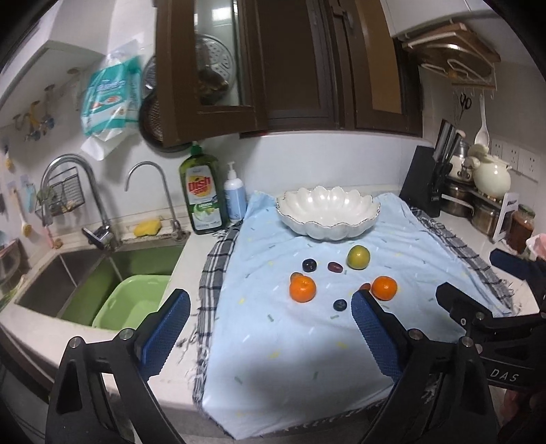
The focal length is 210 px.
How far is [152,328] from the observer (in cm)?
7.0

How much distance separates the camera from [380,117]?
0.637 m

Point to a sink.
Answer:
(85, 273)

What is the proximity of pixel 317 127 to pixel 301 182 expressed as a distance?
256 millimetres

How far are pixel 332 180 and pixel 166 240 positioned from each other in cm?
57.8

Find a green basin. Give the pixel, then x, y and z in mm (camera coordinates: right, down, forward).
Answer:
(133, 301), at (-486, 244, 600)

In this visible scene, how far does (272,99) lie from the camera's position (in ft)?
2.180

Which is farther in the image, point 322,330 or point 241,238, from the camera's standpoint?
point 241,238

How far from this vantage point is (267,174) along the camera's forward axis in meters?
0.648

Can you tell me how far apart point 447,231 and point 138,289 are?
40.50 inches

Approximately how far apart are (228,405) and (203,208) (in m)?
0.478

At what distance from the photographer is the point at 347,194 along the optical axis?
2.062ft

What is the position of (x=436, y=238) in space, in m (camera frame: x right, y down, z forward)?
(0.440, 0.017, 0.430)

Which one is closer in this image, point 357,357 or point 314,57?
point 357,357

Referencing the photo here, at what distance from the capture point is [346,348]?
9.53 inches

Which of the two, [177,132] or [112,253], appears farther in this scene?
[112,253]

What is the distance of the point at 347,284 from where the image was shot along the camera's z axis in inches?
14.14

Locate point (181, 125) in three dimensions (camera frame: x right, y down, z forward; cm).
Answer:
(-17.0, -20.2, 33.6)

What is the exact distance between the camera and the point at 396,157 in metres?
0.651
